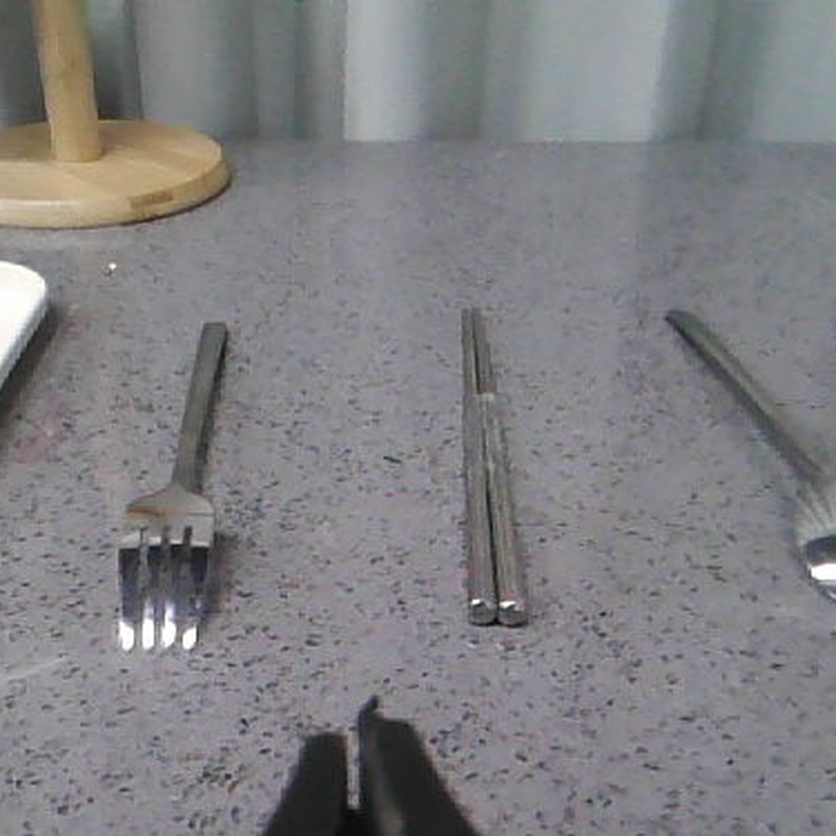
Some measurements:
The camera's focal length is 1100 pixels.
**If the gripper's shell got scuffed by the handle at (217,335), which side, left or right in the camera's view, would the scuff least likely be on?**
right

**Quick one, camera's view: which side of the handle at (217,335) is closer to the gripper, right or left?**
right

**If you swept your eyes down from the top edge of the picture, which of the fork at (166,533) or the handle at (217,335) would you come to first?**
the handle

